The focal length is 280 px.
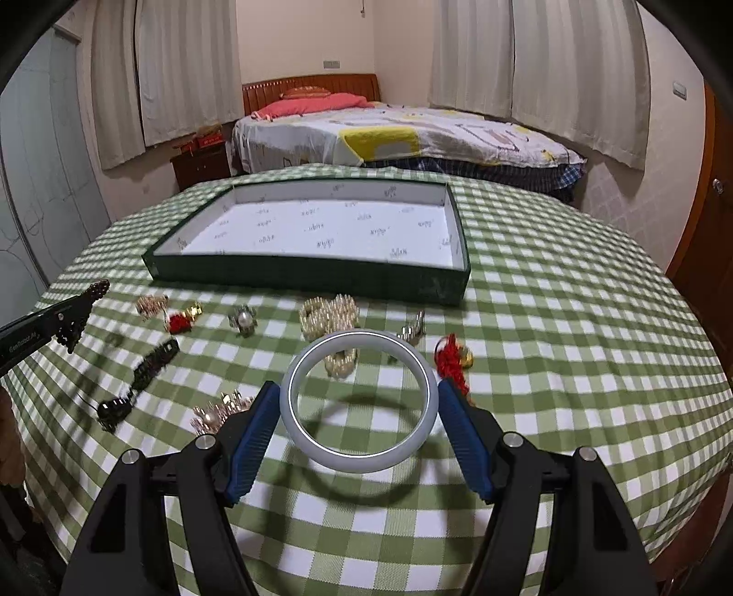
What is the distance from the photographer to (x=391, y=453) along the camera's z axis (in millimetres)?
95

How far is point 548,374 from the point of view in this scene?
6.02 inches

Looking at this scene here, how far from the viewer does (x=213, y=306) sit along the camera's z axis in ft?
0.719

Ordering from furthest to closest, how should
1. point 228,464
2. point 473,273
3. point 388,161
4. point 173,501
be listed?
1. point 388,161
2. point 473,273
3. point 173,501
4. point 228,464

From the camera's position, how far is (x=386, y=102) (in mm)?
2194

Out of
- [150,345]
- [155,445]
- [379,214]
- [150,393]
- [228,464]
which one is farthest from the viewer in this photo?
[379,214]

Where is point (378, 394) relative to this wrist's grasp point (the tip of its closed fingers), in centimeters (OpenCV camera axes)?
(1.1, 0.9, 2.7)

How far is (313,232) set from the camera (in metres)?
0.297

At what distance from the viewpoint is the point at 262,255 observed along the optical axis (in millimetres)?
204

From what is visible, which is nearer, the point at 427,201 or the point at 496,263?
the point at 496,263

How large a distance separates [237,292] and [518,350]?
0.750 feet

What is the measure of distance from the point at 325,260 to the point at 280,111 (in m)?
2.107

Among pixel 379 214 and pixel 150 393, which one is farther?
pixel 379 214

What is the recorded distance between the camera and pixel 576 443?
115 mm

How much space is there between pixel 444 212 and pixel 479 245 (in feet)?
0.264

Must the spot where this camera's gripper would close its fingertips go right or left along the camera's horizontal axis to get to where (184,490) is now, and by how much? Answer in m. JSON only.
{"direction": "left", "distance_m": 0.045}

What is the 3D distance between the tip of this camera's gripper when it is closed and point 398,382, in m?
0.039

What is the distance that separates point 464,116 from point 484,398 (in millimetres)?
1767

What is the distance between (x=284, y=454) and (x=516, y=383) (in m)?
0.142

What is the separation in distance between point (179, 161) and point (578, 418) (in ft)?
7.792

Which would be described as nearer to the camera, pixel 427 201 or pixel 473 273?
pixel 473 273

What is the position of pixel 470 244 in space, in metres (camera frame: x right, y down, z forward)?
(0.120, -0.074, 0.273)

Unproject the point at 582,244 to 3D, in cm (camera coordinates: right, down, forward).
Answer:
(31.2, -9.7, 28.6)

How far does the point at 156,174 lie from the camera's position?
1.737 meters

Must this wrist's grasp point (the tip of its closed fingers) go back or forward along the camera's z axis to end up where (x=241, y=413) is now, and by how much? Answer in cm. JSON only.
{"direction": "back", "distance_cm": 4.0}

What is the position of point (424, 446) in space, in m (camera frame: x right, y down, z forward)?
(0.035, 0.068, 0.130)

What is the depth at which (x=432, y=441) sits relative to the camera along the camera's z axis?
0.132 meters
